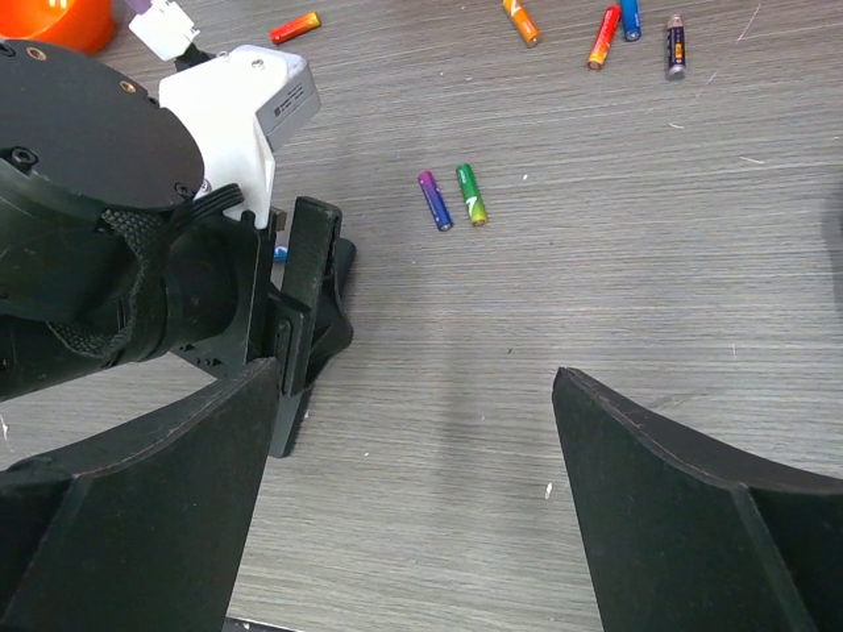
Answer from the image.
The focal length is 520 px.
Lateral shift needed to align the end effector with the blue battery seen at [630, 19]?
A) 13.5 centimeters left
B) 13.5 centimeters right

B)

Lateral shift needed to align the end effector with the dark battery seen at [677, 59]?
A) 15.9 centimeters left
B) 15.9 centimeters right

B)

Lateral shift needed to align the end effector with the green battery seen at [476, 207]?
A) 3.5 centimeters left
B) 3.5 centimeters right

B)

